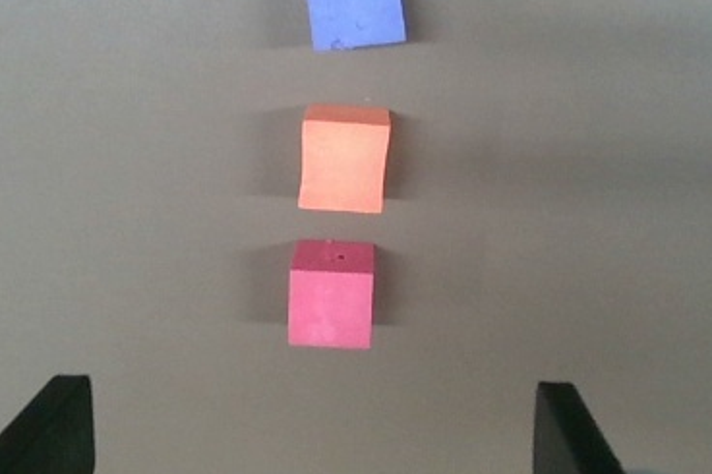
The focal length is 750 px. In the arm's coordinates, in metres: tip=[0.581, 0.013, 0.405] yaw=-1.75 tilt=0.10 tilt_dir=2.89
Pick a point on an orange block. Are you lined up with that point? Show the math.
Orange block: pixel (345, 142)
Where the gripper would land: (350, 137)
Offset right in the picture ≈ -0.004 m
Offset up in the picture ≈ -0.003 m
Picture right, in the arm's axes = (cos(yaw), sin(yaw)) = (cos(-1.75), sin(-1.75)) = (-0.178, -0.984)
Picture up, in the arm's axes = (-sin(yaw), cos(yaw)) = (0.984, -0.178)
Move = offset right × picture right + offset up × picture up = -0.004 × (-0.178, -0.984) + (-0.003) × (0.984, -0.178) = (-0.002, 0.004) m
Target = tip + move = (0.581, 0.013) + (-0.002, 0.004) = (0.579, 0.017) m
Distance to move = √((-0.002)² + 0.004²) = 0.004 m
Lined up (within 0.02 m)? 0.004 < 0.02, so yes
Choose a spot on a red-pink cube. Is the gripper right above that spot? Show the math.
Red-pink cube: pixel (331, 269)
Where the gripper would land: (350, 137)
Offset right in the picture ≈ -0.016 m
Offset up in the picture ≈ -0.098 m
Picture right, in the arm's axes = (cos(yaw), sin(yaw)) = (cos(-1.75), sin(-1.75)) = (-0.178, -0.984)
Picture up, in the arm's axes = (-sin(yaw), cos(yaw)) = (0.984, -0.178)
Move = offset right × picture right + offset up × picture up = -0.016 × (-0.178, -0.984) + (-0.098) × (0.984, -0.178) = (-0.094, 0.033) m
Target = tip + move = (0.581, 0.013) + (-0.094, 0.033) = (0.487, 0.046) m
Distance to move = √((-0.094)² + 0.033²) = 0.100 m
Lined up (within 0.02 m)? 0.100 ≥ 0.02, so no
